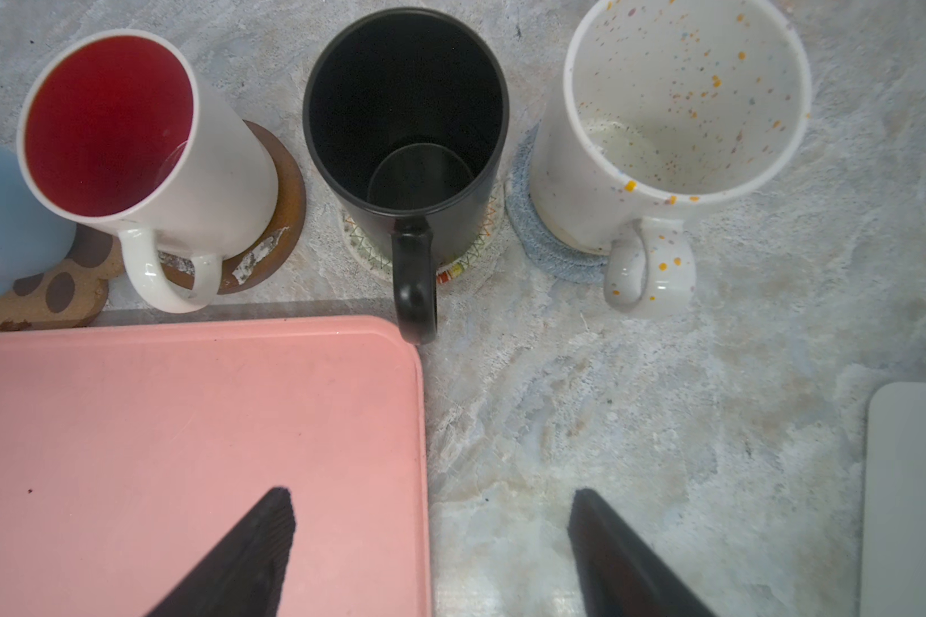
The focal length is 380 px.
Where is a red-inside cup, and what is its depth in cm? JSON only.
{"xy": [110, 111], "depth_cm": 20.4}
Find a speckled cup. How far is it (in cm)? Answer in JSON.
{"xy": [677, 116], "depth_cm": 20.4}
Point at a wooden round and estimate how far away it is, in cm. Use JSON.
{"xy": [246, 269], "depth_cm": 24.4}
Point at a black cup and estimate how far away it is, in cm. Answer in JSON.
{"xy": [405, 92], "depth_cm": 20.0}
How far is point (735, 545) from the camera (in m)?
0.21
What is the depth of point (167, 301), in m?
0.19
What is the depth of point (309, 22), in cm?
28.2
